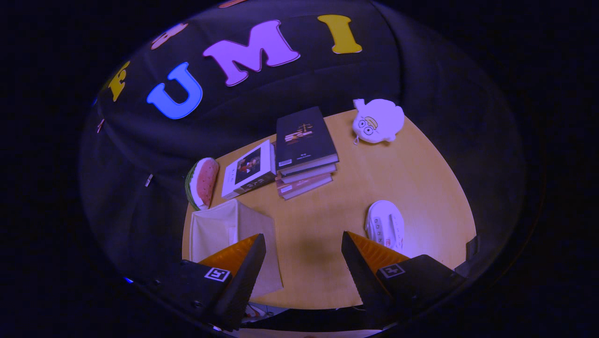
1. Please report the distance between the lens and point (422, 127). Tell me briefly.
It's roughly 70.8 cm from the lens.
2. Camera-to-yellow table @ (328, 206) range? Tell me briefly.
That's 42.9 cm.
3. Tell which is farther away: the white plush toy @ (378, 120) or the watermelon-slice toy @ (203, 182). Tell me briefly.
the watermelon-slice toy
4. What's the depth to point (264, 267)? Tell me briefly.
That's 30.7 cm.
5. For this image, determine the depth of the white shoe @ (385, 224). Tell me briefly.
The white shoe @ (385, 224) sits about 26.6 cm away.
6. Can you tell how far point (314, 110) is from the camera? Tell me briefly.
The camera is 53.0 cm from point (314, 110).
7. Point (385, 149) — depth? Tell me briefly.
Somewhere near 45.9 cm.
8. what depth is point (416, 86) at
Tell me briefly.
54.4 cm or so.
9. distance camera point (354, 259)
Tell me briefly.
Somewhere near 10.2 cm.
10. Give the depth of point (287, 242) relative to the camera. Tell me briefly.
Somewhere near 40.7 cm.
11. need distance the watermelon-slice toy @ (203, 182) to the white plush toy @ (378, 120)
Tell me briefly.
Looks like 72.3 cm.
